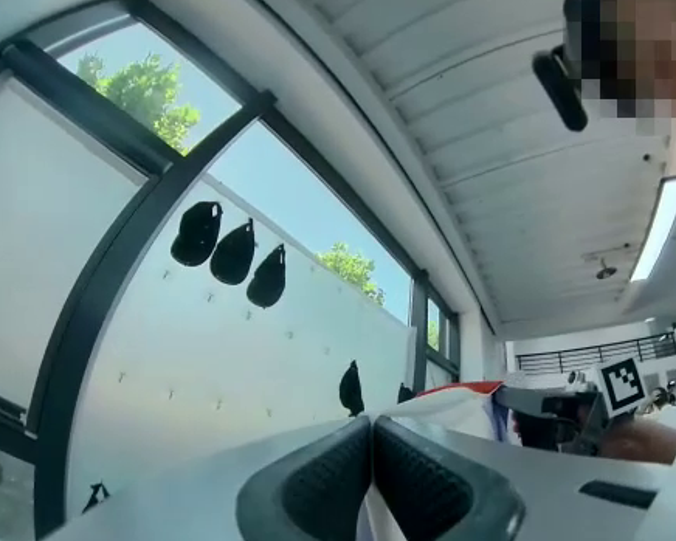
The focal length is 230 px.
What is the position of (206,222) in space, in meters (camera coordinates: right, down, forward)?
(-0.439, -0.169, 0.747)

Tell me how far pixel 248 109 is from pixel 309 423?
134.2 cm

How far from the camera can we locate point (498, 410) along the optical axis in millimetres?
221

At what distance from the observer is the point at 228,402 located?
647 millimetres

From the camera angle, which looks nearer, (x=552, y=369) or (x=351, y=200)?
(x=351, y=200)

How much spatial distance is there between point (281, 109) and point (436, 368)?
205.7 cm

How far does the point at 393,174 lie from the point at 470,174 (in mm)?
623

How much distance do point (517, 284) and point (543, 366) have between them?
5.67m

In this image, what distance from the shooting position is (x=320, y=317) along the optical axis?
1033 mm

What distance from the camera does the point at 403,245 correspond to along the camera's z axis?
1.70 meters

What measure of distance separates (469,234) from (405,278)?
2.314 ft

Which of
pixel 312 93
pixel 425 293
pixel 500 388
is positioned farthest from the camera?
pixel 425 293

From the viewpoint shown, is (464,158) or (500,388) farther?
(464,158)

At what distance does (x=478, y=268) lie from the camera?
6.587ft

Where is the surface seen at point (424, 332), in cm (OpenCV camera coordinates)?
(63.0, 44.8, 158.2)

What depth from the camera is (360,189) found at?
139.3 cm

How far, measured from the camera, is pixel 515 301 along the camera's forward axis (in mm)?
2382

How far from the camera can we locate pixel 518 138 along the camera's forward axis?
1.10 meters

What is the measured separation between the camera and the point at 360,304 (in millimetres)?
1264

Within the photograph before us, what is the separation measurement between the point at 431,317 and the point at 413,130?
151.2 centimetres

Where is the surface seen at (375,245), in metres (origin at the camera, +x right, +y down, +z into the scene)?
(0.254, -0.171, 1.561)

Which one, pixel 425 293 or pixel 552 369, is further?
pixel 552 369

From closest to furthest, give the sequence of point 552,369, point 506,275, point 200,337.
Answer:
point 200,337 < point 506,275 < point 552,369
